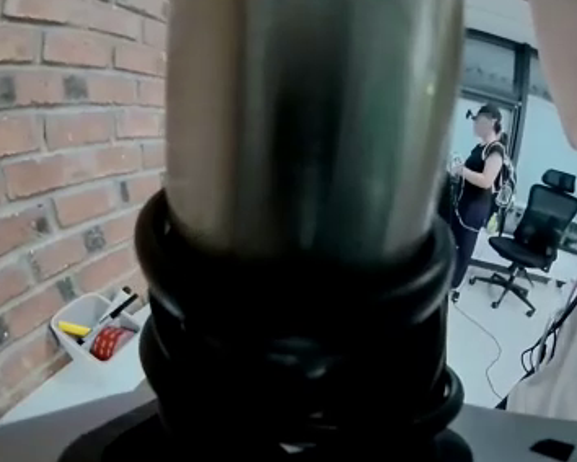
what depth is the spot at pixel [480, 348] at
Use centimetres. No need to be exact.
131
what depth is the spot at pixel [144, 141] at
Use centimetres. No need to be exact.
40
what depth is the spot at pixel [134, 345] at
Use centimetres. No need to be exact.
28
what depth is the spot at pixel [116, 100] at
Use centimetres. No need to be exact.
33
